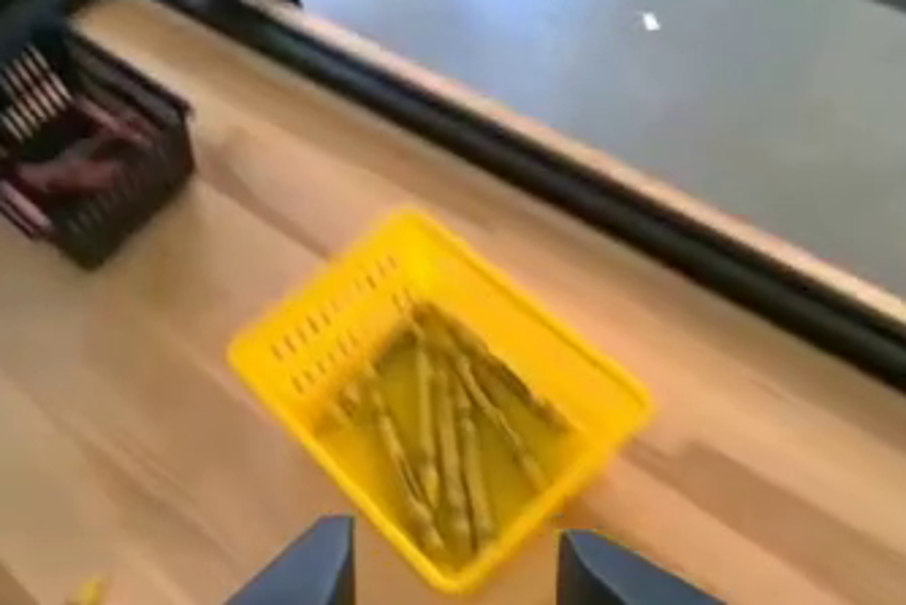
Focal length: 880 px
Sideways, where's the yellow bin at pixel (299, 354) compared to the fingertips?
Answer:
Left 5.6 cm
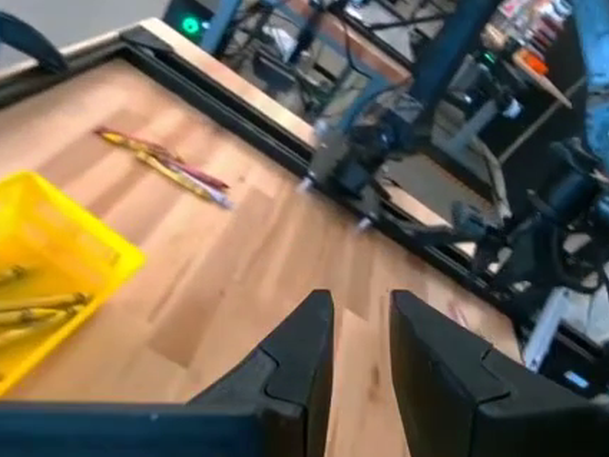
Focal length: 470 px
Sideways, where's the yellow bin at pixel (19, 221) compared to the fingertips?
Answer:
Left 24.6 cm
